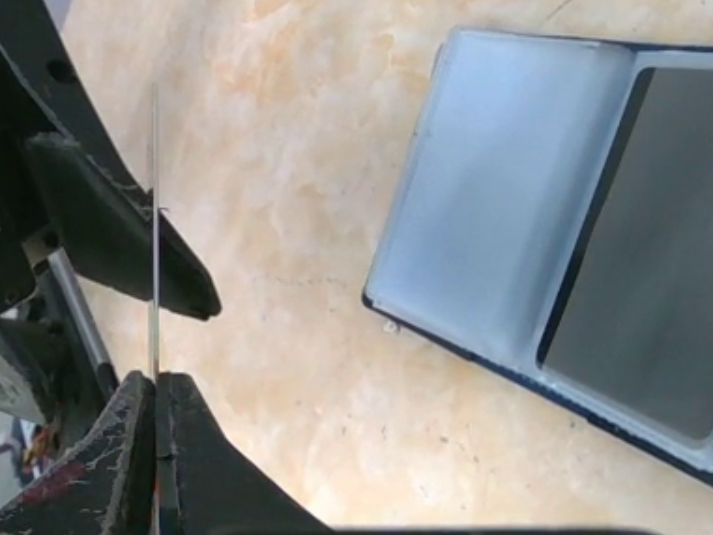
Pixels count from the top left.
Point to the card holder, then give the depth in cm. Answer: (494, 193), 26.3 cm
